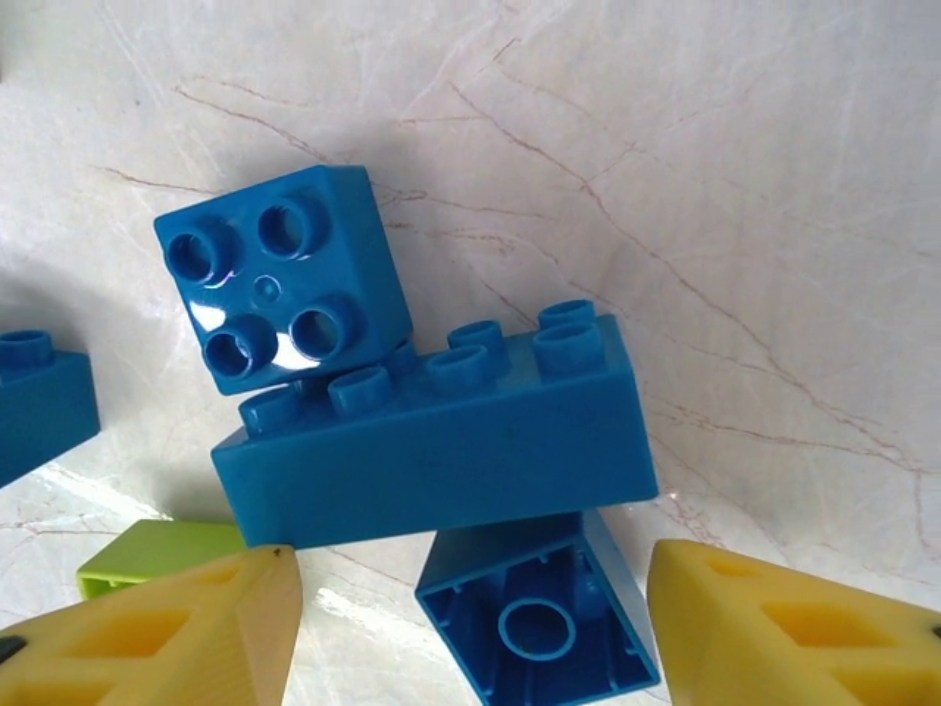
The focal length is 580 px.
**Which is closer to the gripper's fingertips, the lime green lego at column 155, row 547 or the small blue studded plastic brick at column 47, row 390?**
the lime green lego

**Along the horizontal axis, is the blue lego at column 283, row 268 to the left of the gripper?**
yes

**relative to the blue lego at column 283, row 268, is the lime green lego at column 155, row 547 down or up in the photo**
down

